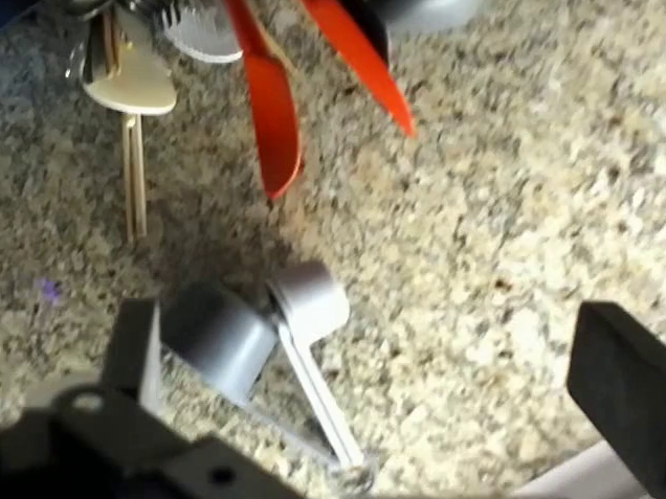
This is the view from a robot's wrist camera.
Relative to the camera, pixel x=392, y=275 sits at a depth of 23.3 inches.
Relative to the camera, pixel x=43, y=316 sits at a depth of 23.3 inches.
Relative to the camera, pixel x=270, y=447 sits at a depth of 22.6 inches.
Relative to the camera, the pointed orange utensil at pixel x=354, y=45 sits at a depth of 18.4 inches.
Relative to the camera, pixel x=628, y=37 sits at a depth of 24.3 inches.
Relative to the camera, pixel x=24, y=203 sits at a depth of 23.8 inches.
